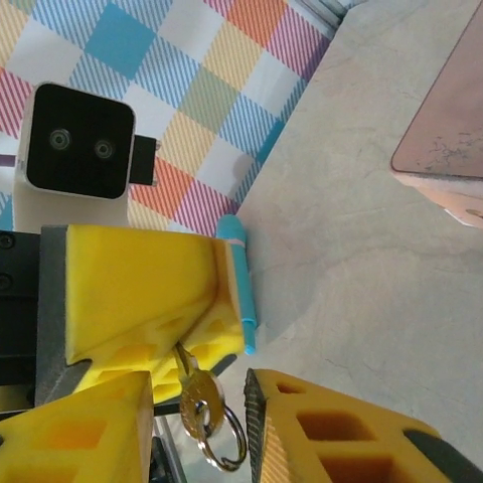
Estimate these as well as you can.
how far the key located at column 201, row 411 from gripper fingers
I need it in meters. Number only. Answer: 0.004
